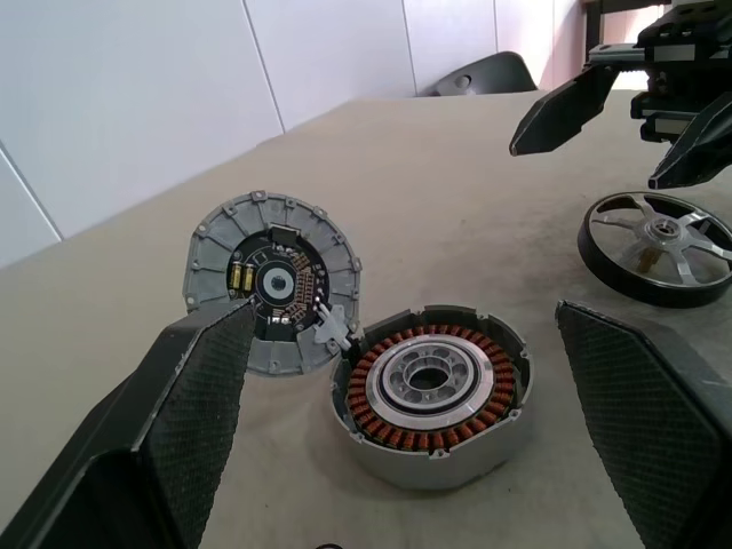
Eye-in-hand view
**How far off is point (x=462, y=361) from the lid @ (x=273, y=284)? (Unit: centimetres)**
8.6

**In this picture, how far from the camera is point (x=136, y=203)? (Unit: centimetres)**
58.4

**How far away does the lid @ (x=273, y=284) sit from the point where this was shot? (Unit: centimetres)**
19.2

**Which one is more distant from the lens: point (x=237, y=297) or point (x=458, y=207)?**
point (x=458, y=207)

